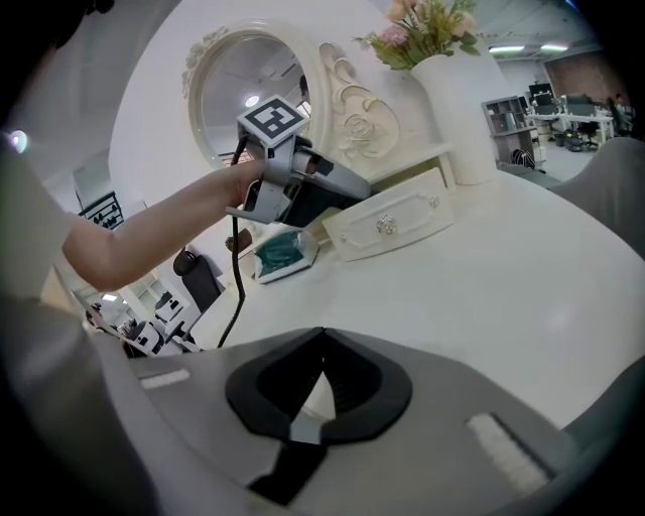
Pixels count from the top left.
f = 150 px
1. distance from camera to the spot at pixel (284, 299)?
26.0 centimetres.
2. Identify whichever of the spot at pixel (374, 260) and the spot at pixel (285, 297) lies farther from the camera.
The spot at pixel (285, 297).
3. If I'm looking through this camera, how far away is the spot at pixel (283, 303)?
25.1 centimetres.
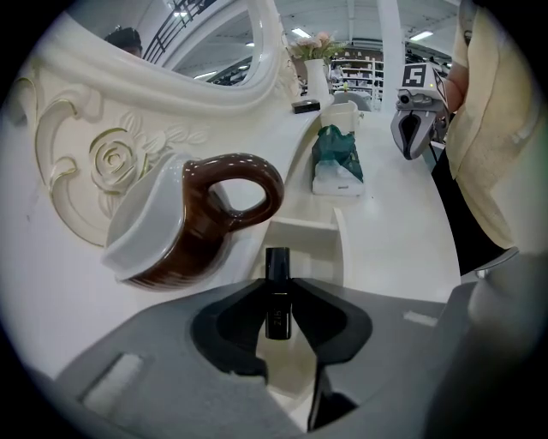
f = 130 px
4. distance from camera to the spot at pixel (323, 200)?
21.3 centimetres.
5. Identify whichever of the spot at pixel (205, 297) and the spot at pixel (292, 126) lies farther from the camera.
The spot at pixel (292, 126).
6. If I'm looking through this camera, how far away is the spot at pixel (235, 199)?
13.7 centimetres.
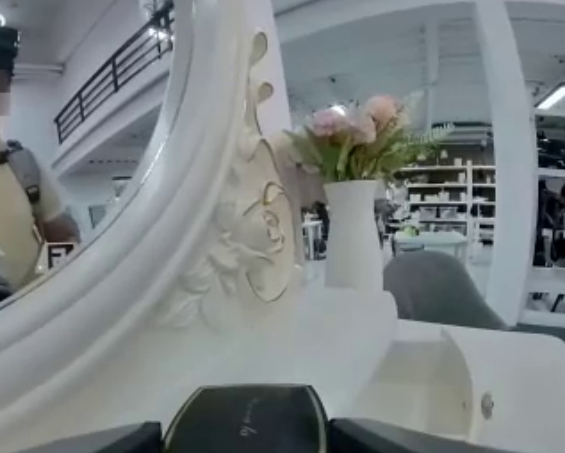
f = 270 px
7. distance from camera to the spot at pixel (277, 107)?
39.7 centimetres.
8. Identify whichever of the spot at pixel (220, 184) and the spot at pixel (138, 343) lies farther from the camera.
The spot at pixel (220, 184).
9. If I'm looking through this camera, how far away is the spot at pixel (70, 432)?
9.2 centimetres.
